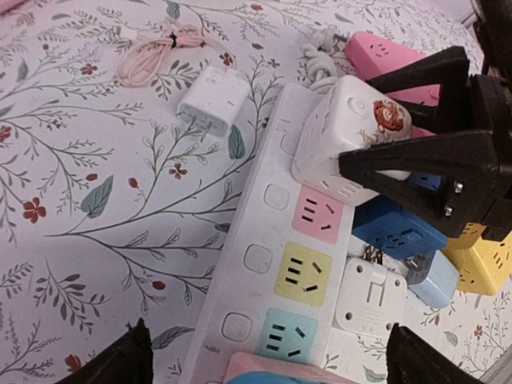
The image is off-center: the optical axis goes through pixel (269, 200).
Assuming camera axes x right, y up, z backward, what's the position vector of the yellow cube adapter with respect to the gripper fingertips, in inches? (7.5, -0.1, -4.1)
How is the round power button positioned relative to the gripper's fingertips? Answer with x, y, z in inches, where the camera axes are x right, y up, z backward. (1.9, 4.0, -2.2)
